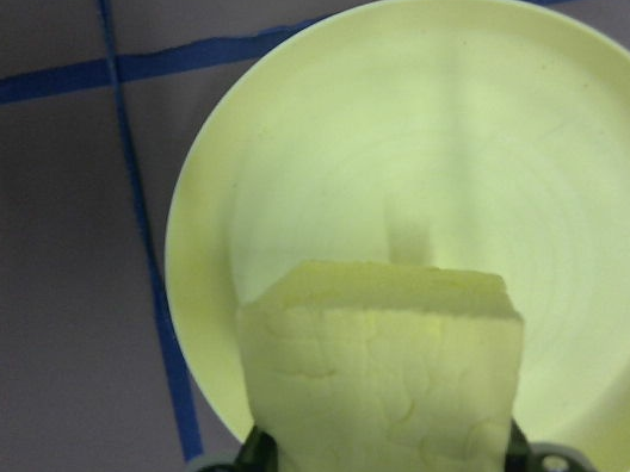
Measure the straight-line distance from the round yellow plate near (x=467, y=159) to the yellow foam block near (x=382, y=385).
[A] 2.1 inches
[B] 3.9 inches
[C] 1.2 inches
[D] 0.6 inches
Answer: [B]
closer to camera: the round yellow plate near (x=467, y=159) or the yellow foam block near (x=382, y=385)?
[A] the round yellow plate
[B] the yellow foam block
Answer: [B]
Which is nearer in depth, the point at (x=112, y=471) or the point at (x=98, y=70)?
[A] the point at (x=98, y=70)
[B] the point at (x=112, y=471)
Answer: [A]
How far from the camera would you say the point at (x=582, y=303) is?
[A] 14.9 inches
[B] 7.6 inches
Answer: [B]
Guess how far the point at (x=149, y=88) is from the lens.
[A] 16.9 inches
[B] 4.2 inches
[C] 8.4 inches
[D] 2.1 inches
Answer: [C]
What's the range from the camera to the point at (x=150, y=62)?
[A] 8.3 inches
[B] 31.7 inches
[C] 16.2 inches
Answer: [A]
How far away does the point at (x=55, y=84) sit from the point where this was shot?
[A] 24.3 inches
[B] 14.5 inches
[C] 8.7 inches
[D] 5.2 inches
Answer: [C]
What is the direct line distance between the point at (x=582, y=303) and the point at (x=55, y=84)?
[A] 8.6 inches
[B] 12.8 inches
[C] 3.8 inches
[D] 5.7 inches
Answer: [A]
